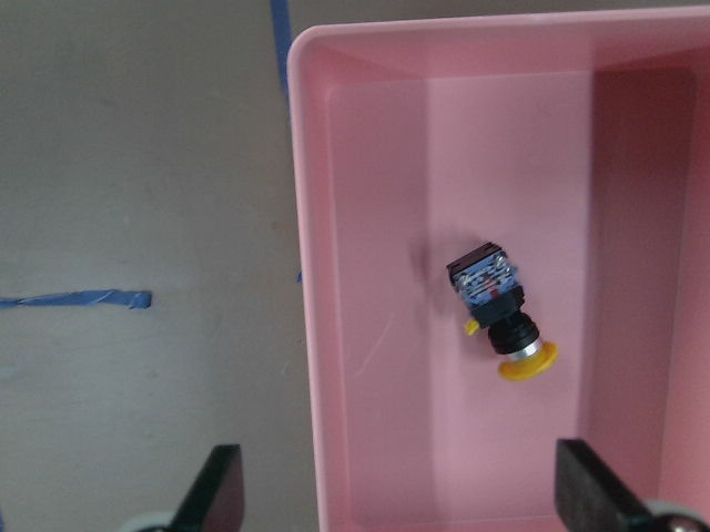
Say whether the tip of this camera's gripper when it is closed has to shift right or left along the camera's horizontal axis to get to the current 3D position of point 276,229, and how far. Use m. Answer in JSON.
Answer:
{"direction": "left", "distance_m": 0.061}

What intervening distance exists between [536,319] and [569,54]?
15.7 centimetres

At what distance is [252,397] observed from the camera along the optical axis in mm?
341

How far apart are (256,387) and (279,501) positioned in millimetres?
86

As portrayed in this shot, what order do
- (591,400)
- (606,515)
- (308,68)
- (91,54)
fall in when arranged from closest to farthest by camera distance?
(606,515) → (308,68) → (91,54) → (591,400)

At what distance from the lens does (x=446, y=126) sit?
0.302 metres

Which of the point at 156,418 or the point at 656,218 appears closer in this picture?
the point at 656,218

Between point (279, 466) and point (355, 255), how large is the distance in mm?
155

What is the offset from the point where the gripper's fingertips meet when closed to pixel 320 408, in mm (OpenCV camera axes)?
(-29, 8, 79)

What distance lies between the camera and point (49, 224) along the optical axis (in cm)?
31.8

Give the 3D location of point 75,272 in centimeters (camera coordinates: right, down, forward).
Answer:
(-17.7, 0.3, 32.4)

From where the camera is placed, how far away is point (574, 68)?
292 mm

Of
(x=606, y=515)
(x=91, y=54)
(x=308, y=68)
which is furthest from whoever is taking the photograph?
(x=91, y=54)

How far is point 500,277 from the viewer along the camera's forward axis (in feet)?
0.961

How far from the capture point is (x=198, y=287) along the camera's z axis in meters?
0.326

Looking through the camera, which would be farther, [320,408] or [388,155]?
[388,155]

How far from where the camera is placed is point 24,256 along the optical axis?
1.056 feet

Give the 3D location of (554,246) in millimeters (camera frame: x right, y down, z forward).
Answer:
(122, -13, 319)

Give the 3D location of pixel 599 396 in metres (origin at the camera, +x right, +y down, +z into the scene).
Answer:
(0.161, 0.085, 0.340)

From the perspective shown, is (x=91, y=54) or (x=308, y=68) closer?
(x=308, y=68)

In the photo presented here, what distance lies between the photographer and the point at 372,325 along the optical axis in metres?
0.327

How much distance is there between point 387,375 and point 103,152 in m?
0.223

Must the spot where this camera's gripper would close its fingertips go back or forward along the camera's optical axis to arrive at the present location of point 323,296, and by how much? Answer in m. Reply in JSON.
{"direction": "forward", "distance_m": 0.116}

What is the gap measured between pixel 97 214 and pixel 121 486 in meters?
0.188

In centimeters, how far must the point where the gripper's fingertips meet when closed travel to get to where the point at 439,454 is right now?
20.3

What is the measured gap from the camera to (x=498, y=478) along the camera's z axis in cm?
35.1

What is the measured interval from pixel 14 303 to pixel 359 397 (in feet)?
0.753
